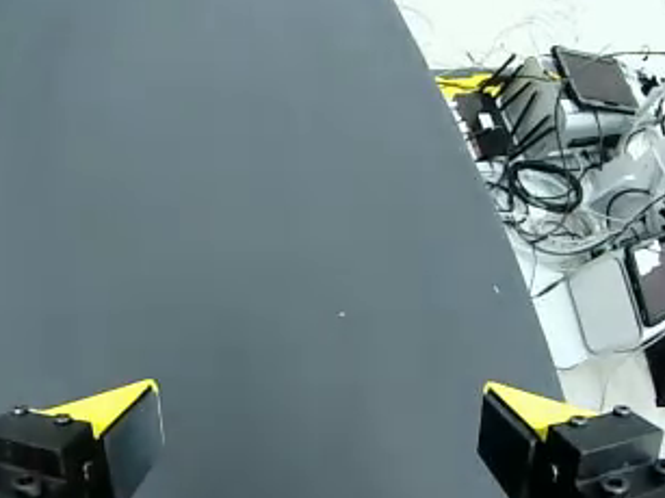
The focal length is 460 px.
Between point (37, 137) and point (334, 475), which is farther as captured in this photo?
point (37, 137)

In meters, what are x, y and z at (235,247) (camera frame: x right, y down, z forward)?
(-0.068, -0.001, 0.318)

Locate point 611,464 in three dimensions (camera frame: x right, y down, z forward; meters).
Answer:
(0.052, 0.040, 0.067)

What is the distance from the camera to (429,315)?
323mm

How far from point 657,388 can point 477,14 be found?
147.7 cm

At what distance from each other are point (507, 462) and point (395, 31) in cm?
40.7

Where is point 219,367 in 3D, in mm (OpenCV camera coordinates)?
(-74, 79, 291)

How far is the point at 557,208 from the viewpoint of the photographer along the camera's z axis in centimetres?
108.8

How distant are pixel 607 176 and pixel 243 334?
1.133m

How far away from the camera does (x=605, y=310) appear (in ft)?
3.138

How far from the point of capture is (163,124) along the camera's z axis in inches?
13.38

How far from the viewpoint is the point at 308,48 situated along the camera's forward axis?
384mm

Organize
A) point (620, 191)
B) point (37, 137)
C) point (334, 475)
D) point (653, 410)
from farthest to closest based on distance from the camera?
point (653, 410) > point (620, 191) > point (37, 137) > point (334, 475)

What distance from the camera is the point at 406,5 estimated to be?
1.479m

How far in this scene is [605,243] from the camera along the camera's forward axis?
1.063m

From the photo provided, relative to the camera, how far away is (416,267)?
334 millimetres

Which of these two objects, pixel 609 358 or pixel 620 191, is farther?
pixel 609 358

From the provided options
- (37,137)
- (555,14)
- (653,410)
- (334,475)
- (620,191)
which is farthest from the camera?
(555,14)

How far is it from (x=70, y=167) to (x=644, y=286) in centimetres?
104.8

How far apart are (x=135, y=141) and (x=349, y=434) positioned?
27.0 cm

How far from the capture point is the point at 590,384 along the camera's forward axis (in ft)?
3.666

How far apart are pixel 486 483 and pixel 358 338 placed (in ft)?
0.482

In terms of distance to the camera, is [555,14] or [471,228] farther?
[555,14]
